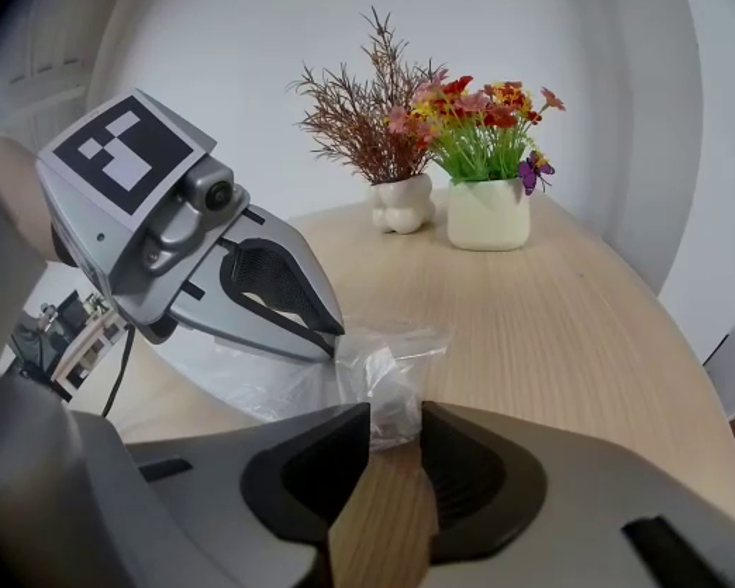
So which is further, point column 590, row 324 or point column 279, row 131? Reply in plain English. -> Seen from the camera, of point column 590, row 324 and point column 279, row 131 the further one is point column 279, row 131.
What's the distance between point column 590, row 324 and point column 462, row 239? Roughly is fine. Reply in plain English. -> The 3D distance between point column 590, row 324 and point column 462, row 239 comes to 16cm.
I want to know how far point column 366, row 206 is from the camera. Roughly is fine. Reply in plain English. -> The photo places point column 366, row 206 at a depth of 59cm.
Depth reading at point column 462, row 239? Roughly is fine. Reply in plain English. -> The camera depth at point column 462, row 239 is 23cm.
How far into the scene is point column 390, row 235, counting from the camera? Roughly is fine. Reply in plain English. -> The z-distance from the camera to point column 390, row 235 is 34cm.
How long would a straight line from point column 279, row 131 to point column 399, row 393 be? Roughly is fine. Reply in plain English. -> Straight-line distance, point column 279, row 131 to point column 399, row 393: 89cm.
